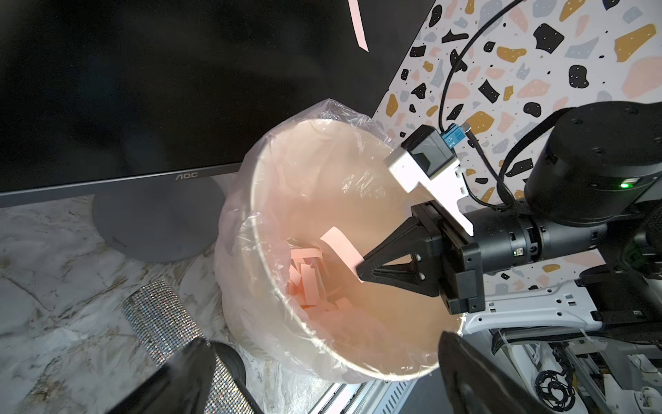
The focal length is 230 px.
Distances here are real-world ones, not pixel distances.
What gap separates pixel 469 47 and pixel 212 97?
662 mm

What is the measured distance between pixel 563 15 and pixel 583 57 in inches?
3.59

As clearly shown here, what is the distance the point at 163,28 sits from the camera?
0.156m

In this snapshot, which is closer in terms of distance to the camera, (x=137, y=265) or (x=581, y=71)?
(x=137, y=265)

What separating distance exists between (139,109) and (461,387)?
0.263 meters

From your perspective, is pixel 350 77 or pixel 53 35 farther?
pixel 350 77

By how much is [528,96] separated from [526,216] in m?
0.529

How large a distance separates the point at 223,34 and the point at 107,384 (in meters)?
0.408

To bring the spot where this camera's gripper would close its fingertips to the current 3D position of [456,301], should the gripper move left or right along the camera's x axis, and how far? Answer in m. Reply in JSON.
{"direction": "right", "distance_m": 0.113}

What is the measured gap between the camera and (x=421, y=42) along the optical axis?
649 millimetres

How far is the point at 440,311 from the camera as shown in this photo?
0.263 m

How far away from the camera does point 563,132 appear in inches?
6.20

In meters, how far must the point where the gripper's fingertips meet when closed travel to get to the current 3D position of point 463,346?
0.051

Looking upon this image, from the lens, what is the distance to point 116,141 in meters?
0.196

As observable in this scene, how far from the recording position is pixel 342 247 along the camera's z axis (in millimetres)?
257

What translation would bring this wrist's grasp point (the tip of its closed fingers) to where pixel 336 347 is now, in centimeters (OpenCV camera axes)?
(0.6, 3.5, 6.5)

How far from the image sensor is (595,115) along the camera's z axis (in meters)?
0.154

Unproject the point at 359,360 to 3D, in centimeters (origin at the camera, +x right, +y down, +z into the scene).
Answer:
(2.3, 9.8, 16.7)

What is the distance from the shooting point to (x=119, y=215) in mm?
374

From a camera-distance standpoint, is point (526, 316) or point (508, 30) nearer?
point (526, 316)

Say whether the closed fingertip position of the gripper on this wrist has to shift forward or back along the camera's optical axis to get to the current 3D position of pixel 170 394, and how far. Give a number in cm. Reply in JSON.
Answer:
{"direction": "back", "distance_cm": 2.6}

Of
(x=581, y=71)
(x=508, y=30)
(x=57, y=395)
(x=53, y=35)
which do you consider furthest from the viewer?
(x=508, y=30)

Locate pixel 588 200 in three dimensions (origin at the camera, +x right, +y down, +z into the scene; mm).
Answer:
(173, -9, 154)

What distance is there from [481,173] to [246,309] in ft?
2.316

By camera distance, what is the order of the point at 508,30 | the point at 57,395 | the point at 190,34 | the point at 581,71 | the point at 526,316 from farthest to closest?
the point at 508,30 > the point at 581,71 > the point at 526,316 > the point at 57,395 > the point at 190,34

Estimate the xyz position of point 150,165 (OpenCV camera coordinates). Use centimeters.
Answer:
(-17.5, -4.7, 23.1)

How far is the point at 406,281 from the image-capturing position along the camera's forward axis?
235 millimetres
